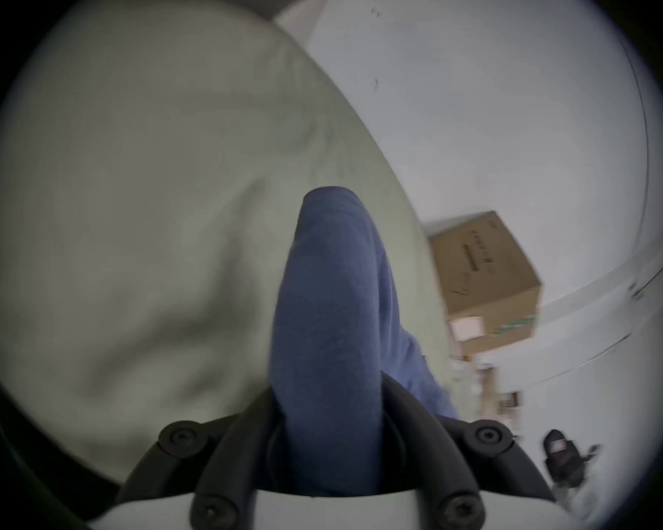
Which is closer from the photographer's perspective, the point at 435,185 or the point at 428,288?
the point at 428,288

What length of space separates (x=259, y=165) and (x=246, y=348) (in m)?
0.155

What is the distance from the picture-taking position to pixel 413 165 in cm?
97.4

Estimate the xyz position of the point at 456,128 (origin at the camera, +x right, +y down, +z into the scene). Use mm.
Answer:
(622, -687, 771)

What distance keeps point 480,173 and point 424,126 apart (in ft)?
1.370

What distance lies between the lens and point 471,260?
3.072ft

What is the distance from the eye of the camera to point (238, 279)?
125 mm

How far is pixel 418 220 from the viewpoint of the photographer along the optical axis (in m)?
1.196

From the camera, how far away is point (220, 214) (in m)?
0.126

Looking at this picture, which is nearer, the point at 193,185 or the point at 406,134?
the point at 193,185

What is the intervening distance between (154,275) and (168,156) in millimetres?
80

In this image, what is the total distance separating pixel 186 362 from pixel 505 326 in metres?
1.214

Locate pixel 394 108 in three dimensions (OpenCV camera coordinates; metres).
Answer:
(0.295, -0.753, 0.788)

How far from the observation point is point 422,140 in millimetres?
866

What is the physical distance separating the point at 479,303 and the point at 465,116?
2.983 ft

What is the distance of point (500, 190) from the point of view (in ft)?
3.004

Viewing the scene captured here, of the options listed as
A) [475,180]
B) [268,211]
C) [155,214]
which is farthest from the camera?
[475,180]

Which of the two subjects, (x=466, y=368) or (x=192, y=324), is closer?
(x=192, y=324)

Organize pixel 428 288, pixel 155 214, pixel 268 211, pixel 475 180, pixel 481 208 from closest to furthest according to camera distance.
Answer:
pixel 155 214
pixel 268 211
pixel 428 288
pixel 475 180
pixel 481 208

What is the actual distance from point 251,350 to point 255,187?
0.415 feet

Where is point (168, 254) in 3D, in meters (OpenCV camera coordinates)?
(-0.089, -0.006, 0.091)

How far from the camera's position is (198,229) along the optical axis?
0.110 meters

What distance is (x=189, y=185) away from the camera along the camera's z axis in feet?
0.360
